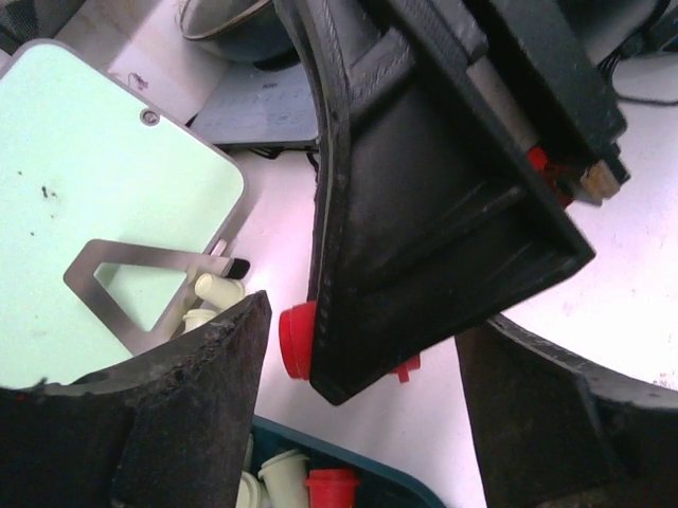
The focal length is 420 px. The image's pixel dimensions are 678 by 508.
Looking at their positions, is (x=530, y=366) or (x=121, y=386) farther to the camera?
(x=530, y=366)

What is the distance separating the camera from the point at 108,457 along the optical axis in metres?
0.061

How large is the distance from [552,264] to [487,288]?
0.053 ft

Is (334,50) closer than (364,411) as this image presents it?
Yes

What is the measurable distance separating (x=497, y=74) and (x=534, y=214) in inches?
1.24

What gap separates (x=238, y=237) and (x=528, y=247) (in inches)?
16.57

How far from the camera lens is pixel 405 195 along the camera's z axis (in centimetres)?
9.8

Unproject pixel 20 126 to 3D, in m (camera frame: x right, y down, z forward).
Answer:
(-0.285, -0.115, 0.366)

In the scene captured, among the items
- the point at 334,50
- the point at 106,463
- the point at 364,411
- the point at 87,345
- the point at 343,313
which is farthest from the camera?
the point at 87,345

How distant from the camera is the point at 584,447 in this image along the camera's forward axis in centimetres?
7.6

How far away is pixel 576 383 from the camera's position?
0.259 ft

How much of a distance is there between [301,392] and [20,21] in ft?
1.454

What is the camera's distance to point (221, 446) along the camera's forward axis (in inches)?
4.26

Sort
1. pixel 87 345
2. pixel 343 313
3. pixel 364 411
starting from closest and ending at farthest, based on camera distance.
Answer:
pixel 343 313
pixel 364 411
pixel 87 345

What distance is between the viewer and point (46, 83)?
373 mm

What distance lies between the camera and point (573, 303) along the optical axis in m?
0.260

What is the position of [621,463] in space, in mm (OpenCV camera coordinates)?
(46, 34, 67)

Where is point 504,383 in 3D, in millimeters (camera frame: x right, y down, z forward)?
(44, 34, 109)

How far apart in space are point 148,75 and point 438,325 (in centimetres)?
59.2

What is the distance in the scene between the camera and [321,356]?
0.367 feet

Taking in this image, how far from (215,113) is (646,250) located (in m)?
0.518

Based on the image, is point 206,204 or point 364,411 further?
point 206,204

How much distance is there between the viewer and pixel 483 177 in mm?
95
